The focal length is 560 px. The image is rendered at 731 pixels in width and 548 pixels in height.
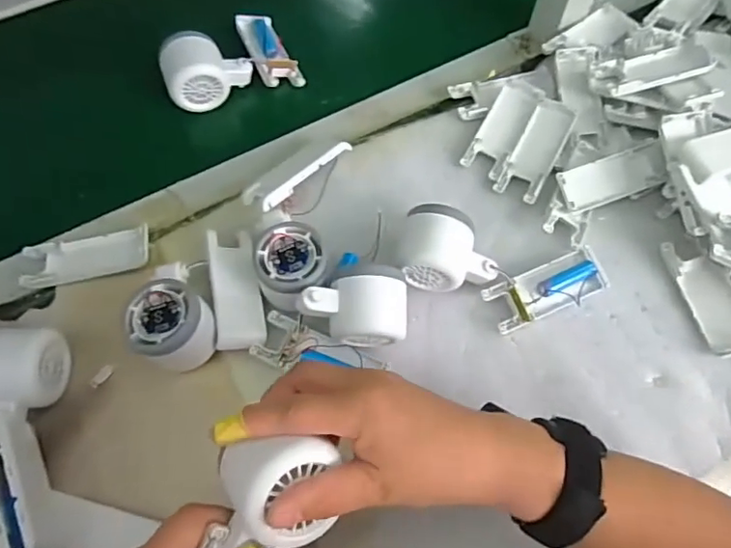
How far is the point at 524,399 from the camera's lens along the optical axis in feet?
1.439

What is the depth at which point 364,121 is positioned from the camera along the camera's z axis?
1.777 ft

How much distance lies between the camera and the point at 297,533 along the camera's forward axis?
0.927ft

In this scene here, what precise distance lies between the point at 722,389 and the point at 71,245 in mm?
542

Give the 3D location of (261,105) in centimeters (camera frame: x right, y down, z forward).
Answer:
(-10.8, -17.5, 57.9)

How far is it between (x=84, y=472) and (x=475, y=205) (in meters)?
0.384

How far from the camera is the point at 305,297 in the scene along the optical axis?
40.5 cm

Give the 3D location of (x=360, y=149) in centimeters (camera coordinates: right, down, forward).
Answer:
(-0.5, -11.9, 52.9)

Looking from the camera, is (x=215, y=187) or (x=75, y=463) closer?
(x=75, y=463)

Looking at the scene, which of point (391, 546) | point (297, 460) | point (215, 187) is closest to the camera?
point (297, 460)

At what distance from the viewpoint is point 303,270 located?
0.428m

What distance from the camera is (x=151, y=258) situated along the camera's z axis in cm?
47.3

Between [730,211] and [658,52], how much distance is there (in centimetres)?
17.2

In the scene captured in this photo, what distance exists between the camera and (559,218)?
488 millimetres

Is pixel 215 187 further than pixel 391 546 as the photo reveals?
Yes

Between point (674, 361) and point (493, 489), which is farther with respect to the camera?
point (674, 361)

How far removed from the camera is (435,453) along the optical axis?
0.281 metres

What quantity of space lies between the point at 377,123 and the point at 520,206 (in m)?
0.160

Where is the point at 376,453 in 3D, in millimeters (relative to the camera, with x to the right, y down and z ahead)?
(5, 89, 276)

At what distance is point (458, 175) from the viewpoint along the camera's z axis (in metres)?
0.515

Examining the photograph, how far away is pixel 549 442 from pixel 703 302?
0.820 feet

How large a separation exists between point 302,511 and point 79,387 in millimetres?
252

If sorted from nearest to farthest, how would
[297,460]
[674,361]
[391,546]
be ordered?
[297,460] → [391,546] → [674,361]
